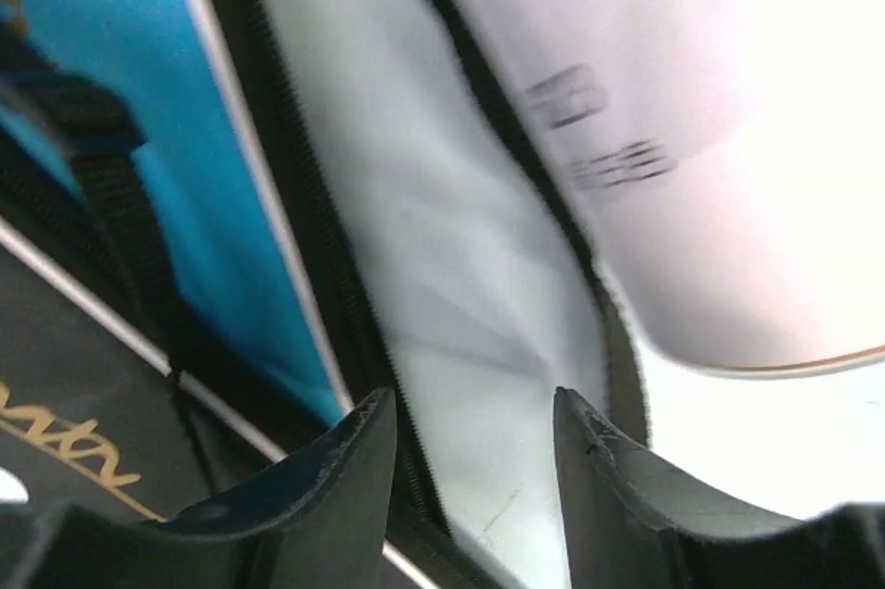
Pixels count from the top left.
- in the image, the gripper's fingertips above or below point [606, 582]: above
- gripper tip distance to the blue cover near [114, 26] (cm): 11.7
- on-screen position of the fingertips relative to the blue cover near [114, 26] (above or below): below
